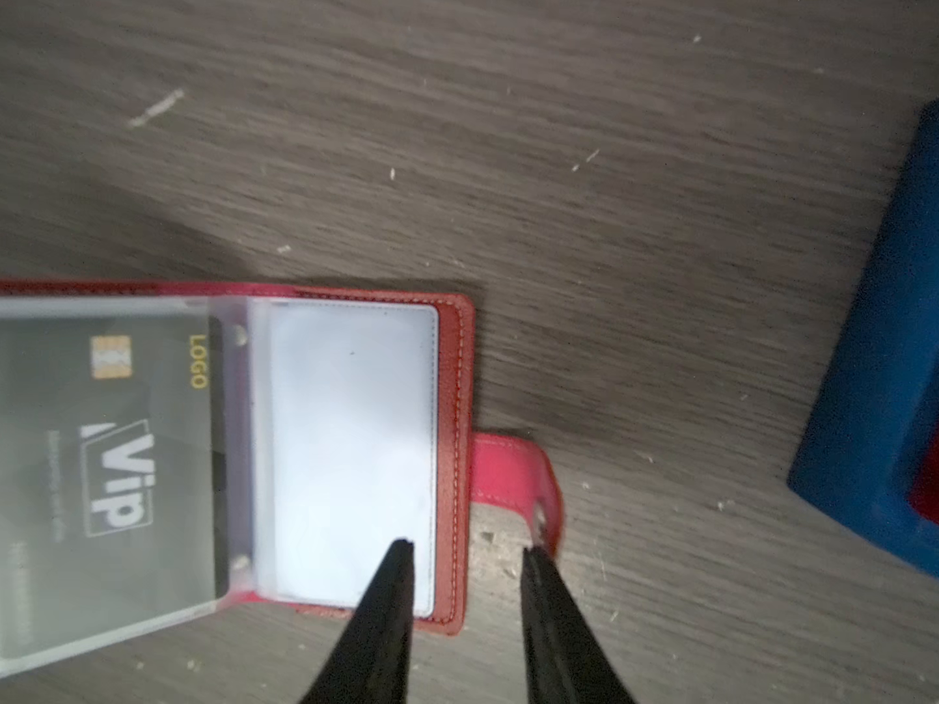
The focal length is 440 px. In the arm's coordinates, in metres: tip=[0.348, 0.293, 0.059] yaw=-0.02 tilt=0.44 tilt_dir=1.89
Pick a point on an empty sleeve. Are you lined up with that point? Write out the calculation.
Empty sleeve: at (353, 437)
Where the gripper would land: (502, 483)
Offset right in the picture ~ -0.046 m
Offset up in the picture ~ 0.013 m
Picture right, in the arm's axes = (cos(yaw), sin(yaw)) = (cos(-0.02), sin(-0.02)) = (1.000, -0.020)
Picture up, in the arm's axes = (-sin(yaw), cos(yaw)) = (0.020, 1.000)
Move = offset right * picture right + offset up * picture up = -0.046 * (1.000, -0.020) + 0.013 * (0.020, 1.000) = (-0.046, 0.014) m
Goal = tip + move = (0.348, 0.293) + (-0.046, 0.014) = (0.302, 0.307) m
Distance to move = sqrt((-0.046)**2 + 0.014**2) = 0.048 m
Lined up (within 0.02 m)? 0.048 >= 0.02, so no
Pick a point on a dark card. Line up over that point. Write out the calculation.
Dark card: at (94, 458)
Where the gripper would land: (502, 483)
Offset right in the picture ~ -0.099 m
Offset up in the picture ~ 0.016 m
Picture right, in the arm's axes = (cos(yaw), sin(yaw)) = (cos(-0.02), sin(-0.02)) = (1.000, -0.020)
Picture up, in the arm's axes = (-sin(yaw), cos(yaw)) = (0.020, 1.000)
Move = offset right * picture right + offset up * picture up = -0.099 * (1.000, -0.020) + 0.016 * (0.020, 1.000) = (-0.099, 0.018) m
Goal = tip + move = (0.348, 0.293) + (-0.099, 0.018) = (0.249, 0.311) m
Distance to move = sqrt((-0.099)**2 + 0.018**2) = 0.101 m
Lined up before the move (within 0.02 m)? 0.101 >= 0.02, so no
